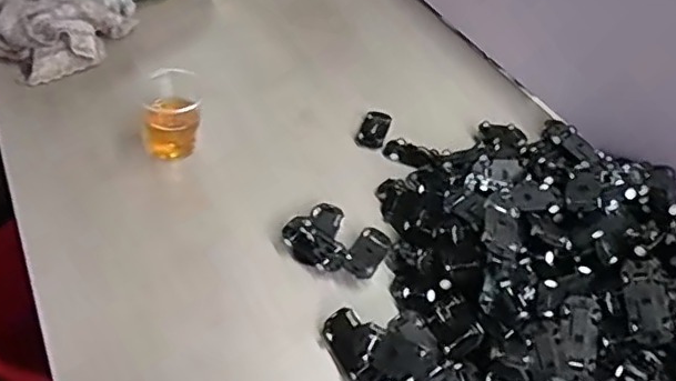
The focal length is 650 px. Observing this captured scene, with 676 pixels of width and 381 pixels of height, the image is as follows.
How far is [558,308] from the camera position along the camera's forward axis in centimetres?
51.8

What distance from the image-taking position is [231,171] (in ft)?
2.192

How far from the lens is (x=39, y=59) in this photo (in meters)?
0.717

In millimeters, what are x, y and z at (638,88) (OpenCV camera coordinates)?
(533, -180, 1109)

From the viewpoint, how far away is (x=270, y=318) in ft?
1.784

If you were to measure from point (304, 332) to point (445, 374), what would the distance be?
116 millimetres

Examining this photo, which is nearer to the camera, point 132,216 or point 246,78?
point 132,216

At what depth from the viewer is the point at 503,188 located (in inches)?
23.30

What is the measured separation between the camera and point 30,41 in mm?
722

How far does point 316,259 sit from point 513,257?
171mm

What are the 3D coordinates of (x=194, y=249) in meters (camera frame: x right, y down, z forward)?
(-0.126, 0.051, 0.592)

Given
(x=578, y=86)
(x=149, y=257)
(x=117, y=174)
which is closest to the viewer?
(x=149, y=257)

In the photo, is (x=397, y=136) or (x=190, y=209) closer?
(x=190, y=209)

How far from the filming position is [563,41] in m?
1.131

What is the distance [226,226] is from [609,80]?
81.4 cm

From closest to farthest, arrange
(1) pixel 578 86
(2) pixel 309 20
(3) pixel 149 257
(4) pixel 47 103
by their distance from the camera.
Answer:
1. (3) pixel 149 257
2. (4) pixel 47 103
3. (2) pixel 309 20
4. (1) pixel 578 86

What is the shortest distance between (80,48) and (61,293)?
1.017ft

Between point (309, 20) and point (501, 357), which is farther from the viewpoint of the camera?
point (309, 20)

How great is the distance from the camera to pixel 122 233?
600 mm

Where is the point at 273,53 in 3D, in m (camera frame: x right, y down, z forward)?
(-0.084, -0.179, 0.840)

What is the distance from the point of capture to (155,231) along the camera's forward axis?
0.607m

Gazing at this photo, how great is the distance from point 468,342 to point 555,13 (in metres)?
0.805

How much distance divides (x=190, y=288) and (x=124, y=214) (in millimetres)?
109
